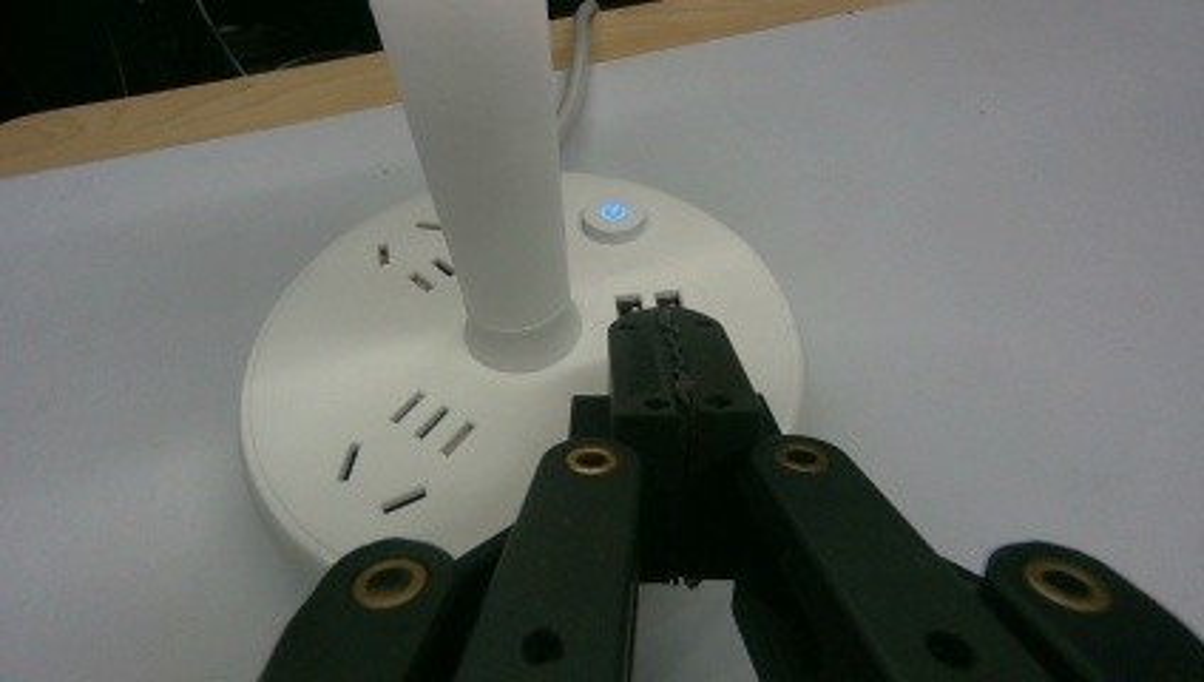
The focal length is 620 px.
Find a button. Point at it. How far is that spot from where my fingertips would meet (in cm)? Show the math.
Where the fingertips would meet: at (654, 382), depth ≈ 11.4 cm
Button: at (611, 214), depth ≈ 15.1 cm
Ahead = object depth - fingertip depth = 15.1 - 11.4 = 3.7 cm
Right of the fingertips ≈ -0.7 cm
Down from the fingertips ≈ -3.9 cm
Straight-line distance = sqrt(ahead^2 + right^2 + down^2) = sqrt(3.7^2 + (-0.7)^2 + (-3.9)^2) = 5.4 cm
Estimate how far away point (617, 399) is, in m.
0.08
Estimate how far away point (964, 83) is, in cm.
25.2
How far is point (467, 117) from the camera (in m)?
0.09
